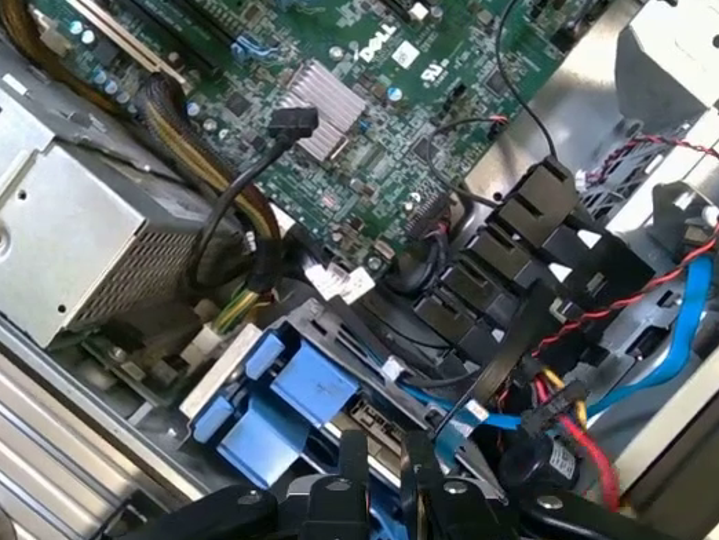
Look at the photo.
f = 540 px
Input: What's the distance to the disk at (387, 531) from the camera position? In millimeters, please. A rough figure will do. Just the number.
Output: 221
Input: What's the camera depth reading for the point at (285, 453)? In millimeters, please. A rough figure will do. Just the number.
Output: 204
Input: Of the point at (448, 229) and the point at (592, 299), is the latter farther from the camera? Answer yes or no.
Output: no
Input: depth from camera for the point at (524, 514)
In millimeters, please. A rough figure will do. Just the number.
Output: 101
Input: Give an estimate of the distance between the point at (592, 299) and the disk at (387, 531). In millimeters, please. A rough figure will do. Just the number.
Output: 140
